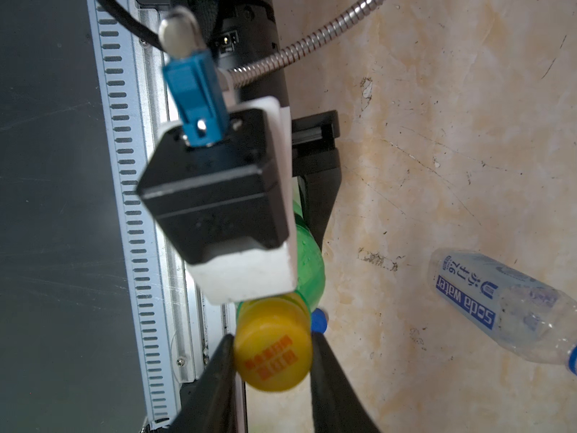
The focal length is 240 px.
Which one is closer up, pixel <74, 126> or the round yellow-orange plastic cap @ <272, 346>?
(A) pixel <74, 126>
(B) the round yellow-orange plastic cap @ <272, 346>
(B) the round yellow-orange plastic cap @ <272, 346>
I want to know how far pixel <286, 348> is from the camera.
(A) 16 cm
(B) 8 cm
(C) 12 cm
(B) 8 cm
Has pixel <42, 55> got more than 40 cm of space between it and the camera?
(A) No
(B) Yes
(A) No
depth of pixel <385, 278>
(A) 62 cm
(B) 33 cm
(B) 33 cm
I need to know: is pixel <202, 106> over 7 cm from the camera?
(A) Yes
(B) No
(B) No
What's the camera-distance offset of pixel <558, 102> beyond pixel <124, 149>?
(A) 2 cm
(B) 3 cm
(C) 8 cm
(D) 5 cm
(D) 5 cm
